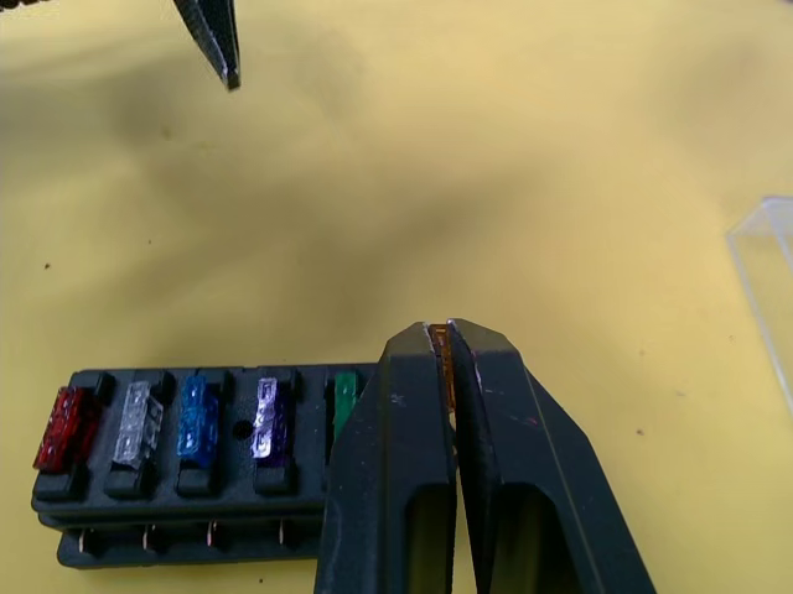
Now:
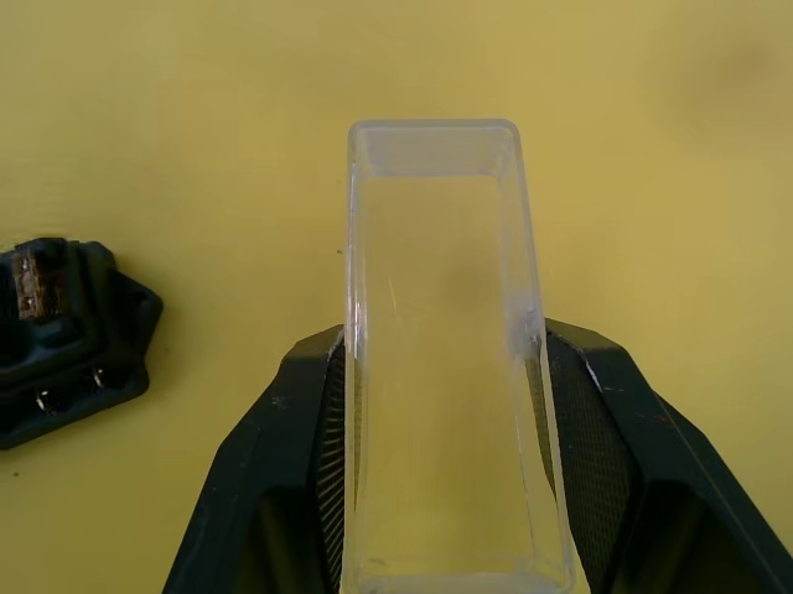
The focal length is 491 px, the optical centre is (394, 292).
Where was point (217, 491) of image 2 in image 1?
on the gripper
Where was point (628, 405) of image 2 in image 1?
on the gripper
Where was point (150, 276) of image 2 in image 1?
hidden
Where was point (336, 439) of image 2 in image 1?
on the gripper
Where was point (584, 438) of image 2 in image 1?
on the gripper
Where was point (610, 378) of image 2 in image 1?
on the gripper
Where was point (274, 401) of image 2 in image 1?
on the gripper
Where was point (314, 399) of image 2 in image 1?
on the gripper
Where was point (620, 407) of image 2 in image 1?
on the gripper
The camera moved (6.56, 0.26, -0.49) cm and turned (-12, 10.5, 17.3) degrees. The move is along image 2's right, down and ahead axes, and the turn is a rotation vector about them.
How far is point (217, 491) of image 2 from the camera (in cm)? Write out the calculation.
In image 1: it moves with the camera, so can't triangulate
Estimated depth ≈ 5.9 cm
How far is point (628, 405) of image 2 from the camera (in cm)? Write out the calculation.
In image 1: it moves with the camera, so can't triangulate
Estimated depth ≈ 6.5 cm
